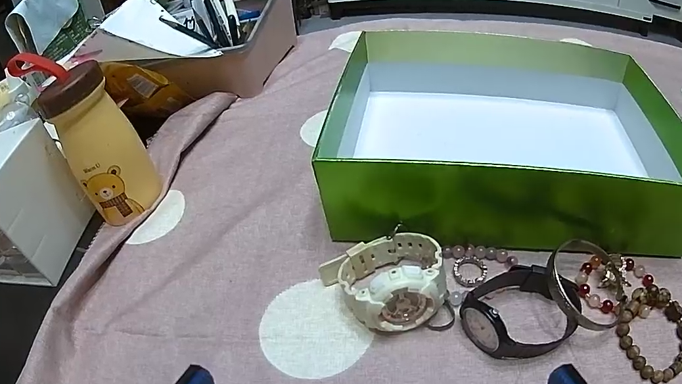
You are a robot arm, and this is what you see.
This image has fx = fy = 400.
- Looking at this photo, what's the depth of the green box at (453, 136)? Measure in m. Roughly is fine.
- About 0.35 m
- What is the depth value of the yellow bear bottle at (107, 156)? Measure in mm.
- About 268 mm
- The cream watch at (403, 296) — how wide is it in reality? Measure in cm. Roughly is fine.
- About 6 cm
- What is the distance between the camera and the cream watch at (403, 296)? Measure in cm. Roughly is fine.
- About 22 cm
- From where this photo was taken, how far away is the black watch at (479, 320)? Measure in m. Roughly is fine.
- About 0.22 m
